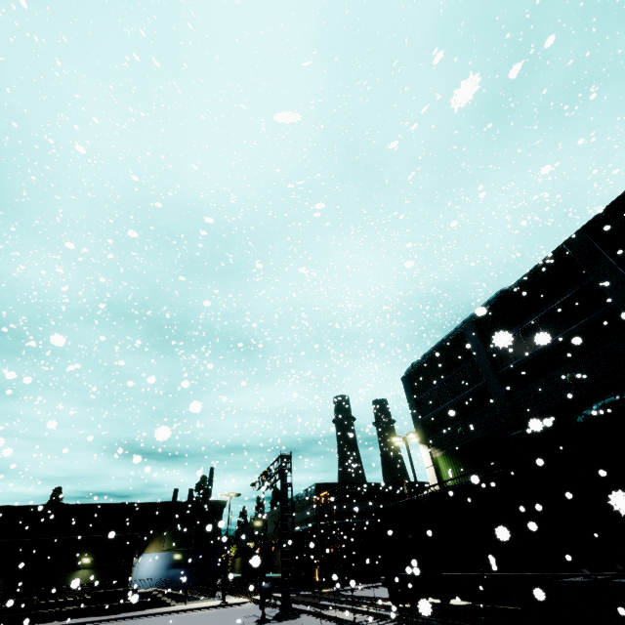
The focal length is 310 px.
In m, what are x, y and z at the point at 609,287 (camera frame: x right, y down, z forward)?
(13.80, -1.16, 14.50)

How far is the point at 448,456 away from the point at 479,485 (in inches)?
359

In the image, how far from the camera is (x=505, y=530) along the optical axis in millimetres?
4430

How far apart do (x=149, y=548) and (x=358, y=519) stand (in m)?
27.9

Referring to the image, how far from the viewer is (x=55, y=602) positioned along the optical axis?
96.2 ft

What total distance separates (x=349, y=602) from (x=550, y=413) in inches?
781

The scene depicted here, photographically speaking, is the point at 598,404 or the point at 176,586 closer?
the point at 598,404

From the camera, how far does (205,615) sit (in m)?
25.5

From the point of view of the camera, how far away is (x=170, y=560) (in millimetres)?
41188

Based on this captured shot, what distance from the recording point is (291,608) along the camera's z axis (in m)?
18.6

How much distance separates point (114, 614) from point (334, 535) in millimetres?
22373

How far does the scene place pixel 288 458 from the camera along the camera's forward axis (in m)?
23.7

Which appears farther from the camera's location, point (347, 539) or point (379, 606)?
point (347, 539)

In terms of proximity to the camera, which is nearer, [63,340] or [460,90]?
[460,90]

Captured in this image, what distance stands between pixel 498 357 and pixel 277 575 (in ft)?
122

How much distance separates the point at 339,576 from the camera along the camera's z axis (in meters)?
34.7

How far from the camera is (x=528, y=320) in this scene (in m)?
18.1

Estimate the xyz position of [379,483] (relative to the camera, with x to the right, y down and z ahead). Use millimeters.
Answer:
(9747, 24971, 45531)

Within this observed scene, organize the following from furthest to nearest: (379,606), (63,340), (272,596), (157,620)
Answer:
(272,596)
(157,620)
(379,606)
(63,340)

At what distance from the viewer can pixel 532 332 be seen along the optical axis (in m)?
17.9

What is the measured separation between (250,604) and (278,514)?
29.1 metres

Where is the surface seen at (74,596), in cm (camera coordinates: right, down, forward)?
(-2365, 2821, 3108)

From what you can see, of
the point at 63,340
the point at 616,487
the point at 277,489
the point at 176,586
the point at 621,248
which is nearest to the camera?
the point at 63,340
